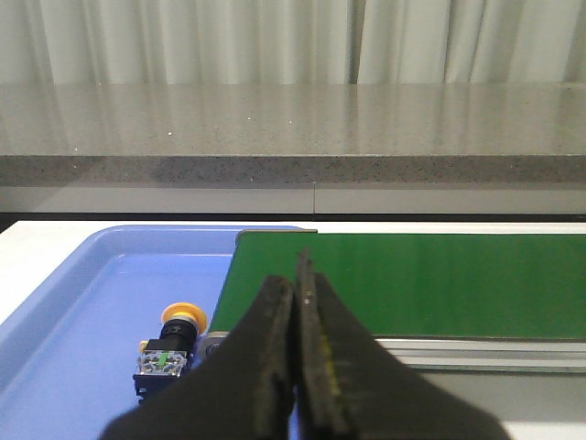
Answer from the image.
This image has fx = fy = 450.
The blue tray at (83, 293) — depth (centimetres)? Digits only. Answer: 46.2
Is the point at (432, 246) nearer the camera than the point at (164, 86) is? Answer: yep
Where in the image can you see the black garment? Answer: not in frame
